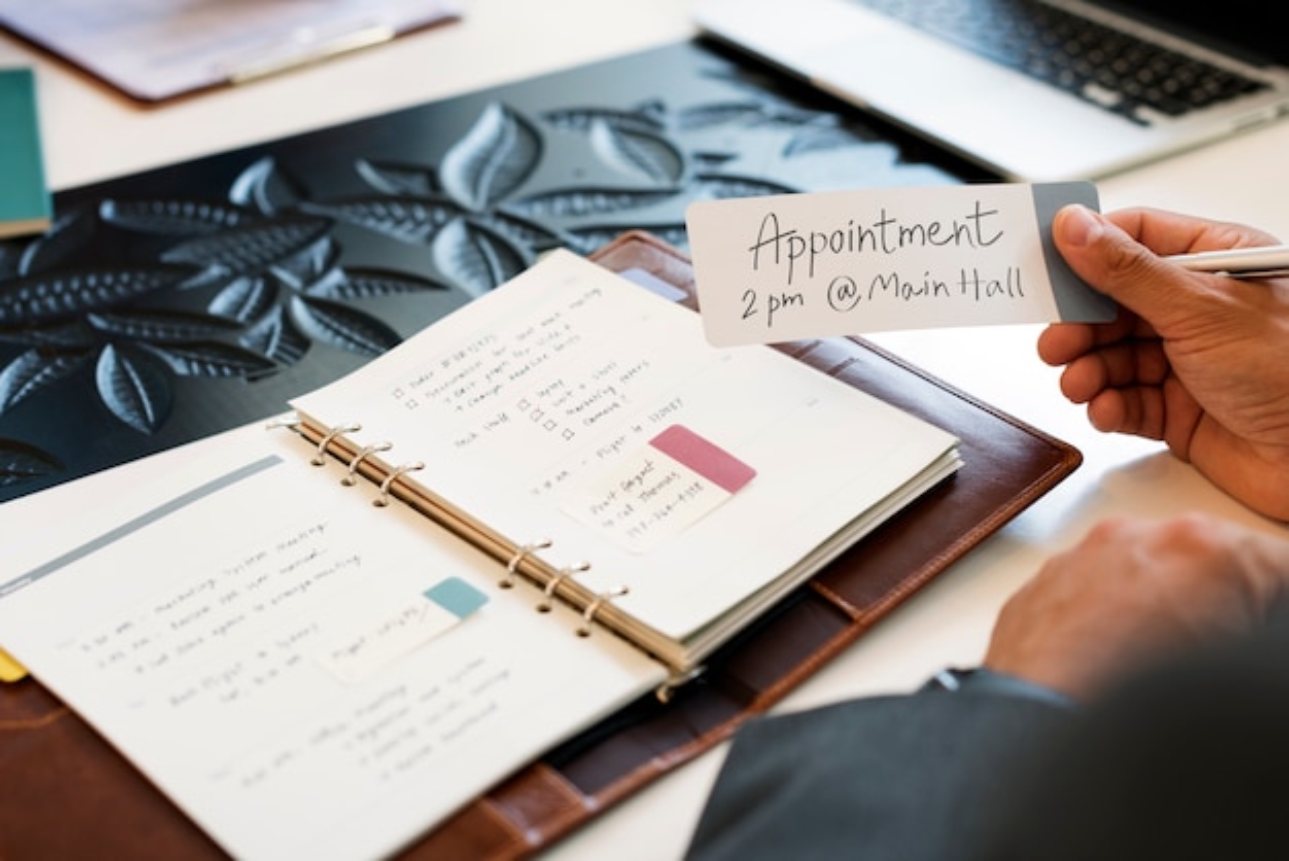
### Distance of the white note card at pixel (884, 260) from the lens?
From the viewpoint of this photo, the white note card at pixel (884, 260) is 0.558 meters away.

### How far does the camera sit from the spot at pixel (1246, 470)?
Looking through the camera, the spot at pixel (1246, 470) is about 0.554 meters away.

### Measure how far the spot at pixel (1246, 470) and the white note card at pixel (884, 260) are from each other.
The distance separating the spot at pixel (1246, 470) and the white note card at pixel (884, 260) is roughly 0.100 meters.

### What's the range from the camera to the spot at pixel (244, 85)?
From where the picture was taken, the spot at pixel (244, 85) is about 0.760 meters away.

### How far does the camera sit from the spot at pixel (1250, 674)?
The spot at pixel (1250, 674) appears at a camera distance of 0.401 meters.

